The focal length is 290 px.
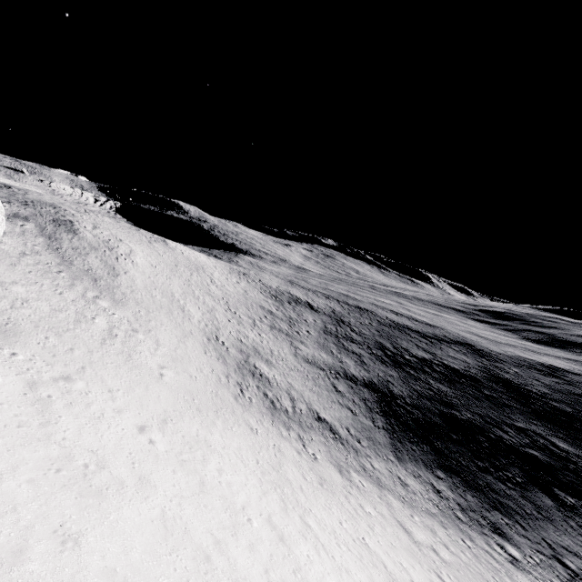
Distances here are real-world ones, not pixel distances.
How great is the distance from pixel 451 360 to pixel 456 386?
40.6 feet

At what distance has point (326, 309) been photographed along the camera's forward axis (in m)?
73.2

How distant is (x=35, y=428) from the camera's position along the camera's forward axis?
1130cm

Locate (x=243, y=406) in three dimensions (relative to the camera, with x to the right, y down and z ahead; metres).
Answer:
(-4.46, 10.82, 27.16)

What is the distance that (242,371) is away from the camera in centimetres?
3253

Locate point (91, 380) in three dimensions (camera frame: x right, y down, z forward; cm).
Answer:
(-1176, 528, 1714)

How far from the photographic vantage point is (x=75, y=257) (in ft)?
101

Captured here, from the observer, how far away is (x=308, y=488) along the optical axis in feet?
68.2

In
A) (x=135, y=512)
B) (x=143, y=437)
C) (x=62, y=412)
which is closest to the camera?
(x=135, y=512)

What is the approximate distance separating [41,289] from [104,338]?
20.8 ft

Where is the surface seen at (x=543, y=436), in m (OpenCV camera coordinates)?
(35.12, 20.19, 40.50)

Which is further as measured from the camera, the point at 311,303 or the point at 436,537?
the point at 311,303

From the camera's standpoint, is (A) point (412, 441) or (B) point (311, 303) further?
(B) point (311, 303)

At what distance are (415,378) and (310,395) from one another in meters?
23.7

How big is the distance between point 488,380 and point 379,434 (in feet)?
111

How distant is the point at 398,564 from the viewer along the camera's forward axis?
17047 mm

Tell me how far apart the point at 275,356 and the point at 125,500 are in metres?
29.5

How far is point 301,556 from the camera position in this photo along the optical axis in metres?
13.2

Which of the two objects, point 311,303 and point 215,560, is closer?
point 215,560

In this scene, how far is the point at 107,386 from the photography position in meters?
17.6

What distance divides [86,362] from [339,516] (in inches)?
754

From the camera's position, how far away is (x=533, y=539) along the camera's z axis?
25.0m

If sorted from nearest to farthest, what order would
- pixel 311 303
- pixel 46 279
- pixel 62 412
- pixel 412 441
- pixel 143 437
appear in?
pixel 62 412 < pixel 143 437 < pixel 46 279 < pixel 412 441 < pixel 311 303
